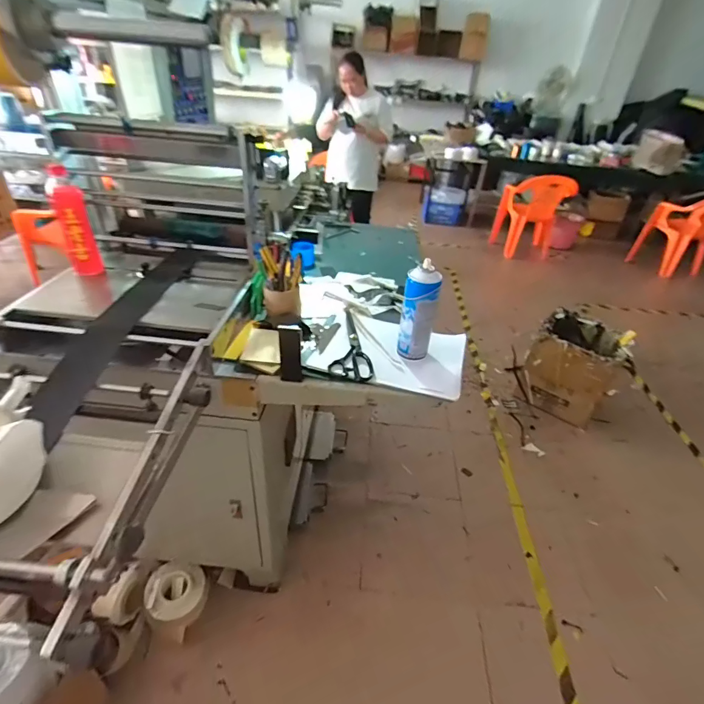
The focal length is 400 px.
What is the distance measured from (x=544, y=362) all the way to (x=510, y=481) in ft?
2.035

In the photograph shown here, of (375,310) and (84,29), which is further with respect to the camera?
(375,310)

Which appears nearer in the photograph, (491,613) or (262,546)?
(262,546)

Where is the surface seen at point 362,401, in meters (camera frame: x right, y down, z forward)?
(0.019, 0.095, 0.775)

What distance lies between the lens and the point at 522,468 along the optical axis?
1771 mm

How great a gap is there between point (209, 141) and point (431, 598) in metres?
1.462

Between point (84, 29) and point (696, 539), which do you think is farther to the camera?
point (696, 539)

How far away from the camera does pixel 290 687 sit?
3.742 ft

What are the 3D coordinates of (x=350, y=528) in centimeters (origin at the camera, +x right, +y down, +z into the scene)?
(-0.6, 66.0, 151.6)

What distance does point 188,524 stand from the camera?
1061mm

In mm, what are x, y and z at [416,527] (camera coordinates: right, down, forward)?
(246, 667, 1543)

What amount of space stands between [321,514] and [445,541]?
47.0 centimetres

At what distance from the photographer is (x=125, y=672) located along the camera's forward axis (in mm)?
1082

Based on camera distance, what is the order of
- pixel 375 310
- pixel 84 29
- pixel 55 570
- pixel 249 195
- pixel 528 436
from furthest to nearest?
1. pixel 528 436
2. pixel 375 310
3. pixel 249 195
4. pixel 84 29
5. pixel 55 570

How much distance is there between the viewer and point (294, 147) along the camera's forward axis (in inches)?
52.80

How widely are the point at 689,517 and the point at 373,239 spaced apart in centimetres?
161.1

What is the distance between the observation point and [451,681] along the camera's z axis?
1153mm

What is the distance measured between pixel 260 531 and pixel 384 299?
684mm

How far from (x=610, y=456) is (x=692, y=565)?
518mm

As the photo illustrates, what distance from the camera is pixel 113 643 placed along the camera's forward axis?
108.7 cm

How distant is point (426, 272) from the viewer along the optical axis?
2.420ft

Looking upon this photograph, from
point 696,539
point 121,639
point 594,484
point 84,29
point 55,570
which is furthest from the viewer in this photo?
point 594,484

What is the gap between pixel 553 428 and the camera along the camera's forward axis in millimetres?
1982
